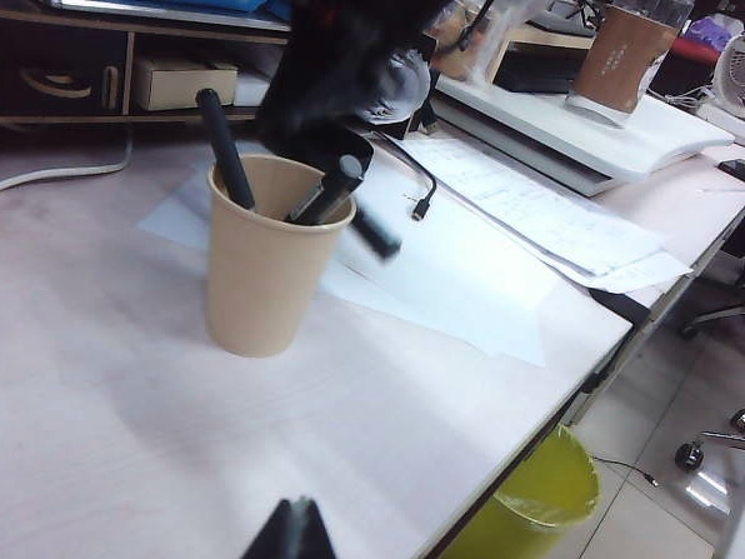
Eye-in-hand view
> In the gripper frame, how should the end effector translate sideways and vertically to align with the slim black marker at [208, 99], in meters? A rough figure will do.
left 0.06 m and up 0.03 m
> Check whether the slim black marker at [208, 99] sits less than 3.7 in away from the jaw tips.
no
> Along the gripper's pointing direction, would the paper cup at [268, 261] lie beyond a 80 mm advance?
yes
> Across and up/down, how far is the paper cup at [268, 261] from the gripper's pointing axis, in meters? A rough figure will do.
left 0.03 m and down 0.04 m
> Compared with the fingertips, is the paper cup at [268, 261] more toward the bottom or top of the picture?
top
